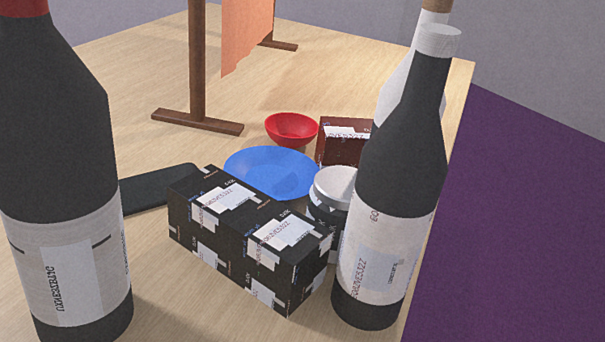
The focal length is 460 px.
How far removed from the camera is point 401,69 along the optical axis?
0.50 metres

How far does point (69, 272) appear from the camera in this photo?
35.8 cm

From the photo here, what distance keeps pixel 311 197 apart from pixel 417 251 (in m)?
0.14

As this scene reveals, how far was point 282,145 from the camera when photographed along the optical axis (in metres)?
0.75

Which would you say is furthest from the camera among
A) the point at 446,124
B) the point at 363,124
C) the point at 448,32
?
the point at 446,124

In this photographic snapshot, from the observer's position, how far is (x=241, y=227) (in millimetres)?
467

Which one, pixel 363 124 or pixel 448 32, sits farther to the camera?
pixel 363 124

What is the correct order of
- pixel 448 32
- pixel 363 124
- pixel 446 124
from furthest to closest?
pixel 446 124
pixel 363 124
pixel 448 32

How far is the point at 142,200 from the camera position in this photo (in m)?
0.59

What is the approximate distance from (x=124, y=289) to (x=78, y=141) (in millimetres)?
169

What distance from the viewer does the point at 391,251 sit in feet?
1.35

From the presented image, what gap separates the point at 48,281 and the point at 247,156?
0.38m

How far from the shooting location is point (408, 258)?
0.42 metres

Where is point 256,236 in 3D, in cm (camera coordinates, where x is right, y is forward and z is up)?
(-4.6, 45.9, -6.6)

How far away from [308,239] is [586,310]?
1.80m

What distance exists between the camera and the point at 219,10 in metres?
1.42

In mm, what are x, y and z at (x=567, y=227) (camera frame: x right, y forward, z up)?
(1285, 2248, -274)

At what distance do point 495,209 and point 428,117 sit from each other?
7.007 feet

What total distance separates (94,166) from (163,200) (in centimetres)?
27.4

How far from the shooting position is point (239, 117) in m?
0.83

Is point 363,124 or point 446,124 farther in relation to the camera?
point 446,124

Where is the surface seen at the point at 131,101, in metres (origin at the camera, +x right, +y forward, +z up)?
(-0.317, 0.838, 0.129)
